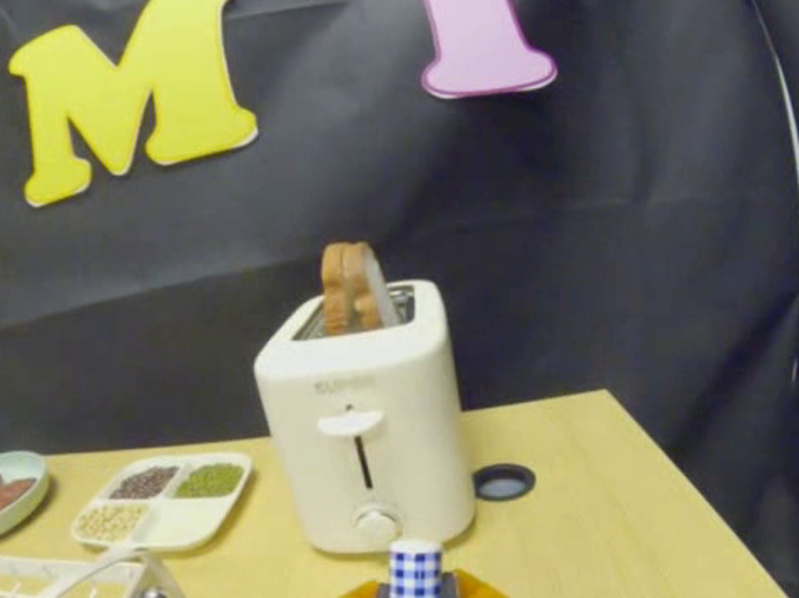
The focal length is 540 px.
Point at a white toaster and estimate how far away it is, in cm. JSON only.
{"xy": [361, 401], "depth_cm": 30.7}
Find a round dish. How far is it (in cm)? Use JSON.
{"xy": [20, 465], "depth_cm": 53.2}
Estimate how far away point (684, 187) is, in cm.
60.2
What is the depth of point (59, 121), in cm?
52.5
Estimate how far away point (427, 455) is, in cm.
31.9
